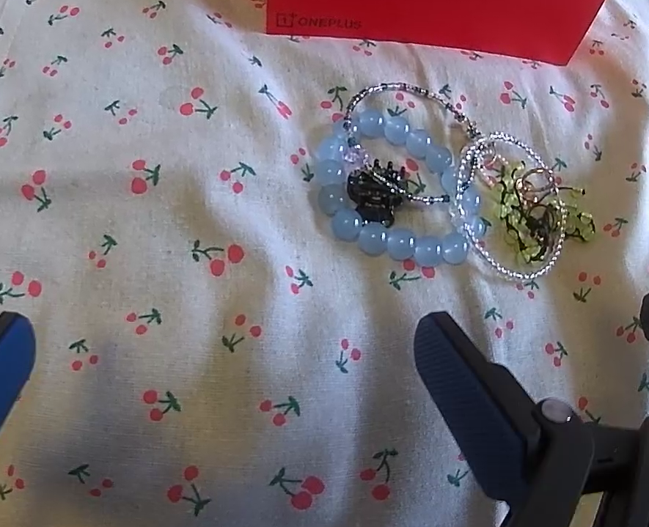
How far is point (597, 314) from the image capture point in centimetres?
17.1

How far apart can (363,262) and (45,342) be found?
0.118m

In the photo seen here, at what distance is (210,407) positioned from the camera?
5.43 inches

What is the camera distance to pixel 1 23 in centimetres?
17.8

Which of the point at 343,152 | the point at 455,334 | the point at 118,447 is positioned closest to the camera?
the point at 455,334

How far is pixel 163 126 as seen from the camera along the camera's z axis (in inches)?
6.65

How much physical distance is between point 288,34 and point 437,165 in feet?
0.310

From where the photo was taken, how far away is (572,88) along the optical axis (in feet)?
0.686

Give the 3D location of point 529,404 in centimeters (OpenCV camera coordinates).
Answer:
(4.1, 2.9, 8.0)

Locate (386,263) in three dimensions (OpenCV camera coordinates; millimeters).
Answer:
(23, 0, 168)

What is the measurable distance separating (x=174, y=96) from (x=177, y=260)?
74 mm

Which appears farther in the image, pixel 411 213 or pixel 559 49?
pixel 559 49

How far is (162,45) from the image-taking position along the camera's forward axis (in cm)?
17.8

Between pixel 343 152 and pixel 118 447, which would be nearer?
pixel 118 447

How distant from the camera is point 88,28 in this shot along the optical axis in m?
0.178

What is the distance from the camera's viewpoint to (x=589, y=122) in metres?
0.201

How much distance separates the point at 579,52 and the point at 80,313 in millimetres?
292

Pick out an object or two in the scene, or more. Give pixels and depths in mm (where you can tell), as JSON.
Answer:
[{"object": "pale blue bead bracelet", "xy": [387, 233]}, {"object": "open red box", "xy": [416, 3], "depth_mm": 182}, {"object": "small black clip", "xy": [377, 191], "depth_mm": 175}]
